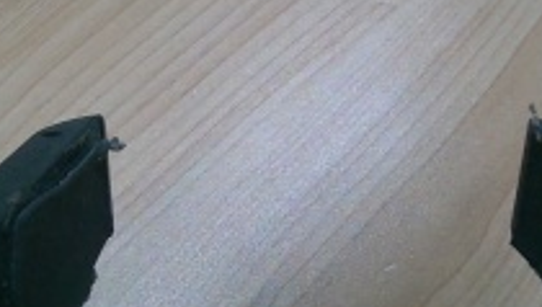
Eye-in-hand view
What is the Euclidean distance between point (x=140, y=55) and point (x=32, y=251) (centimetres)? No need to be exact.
11 centimetres
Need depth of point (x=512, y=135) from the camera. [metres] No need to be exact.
0.14 metres
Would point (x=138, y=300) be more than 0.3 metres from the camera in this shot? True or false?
false
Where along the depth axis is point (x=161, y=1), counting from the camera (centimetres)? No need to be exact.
19 centimetres
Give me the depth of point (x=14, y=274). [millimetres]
67 millimetres
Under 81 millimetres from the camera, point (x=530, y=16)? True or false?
false
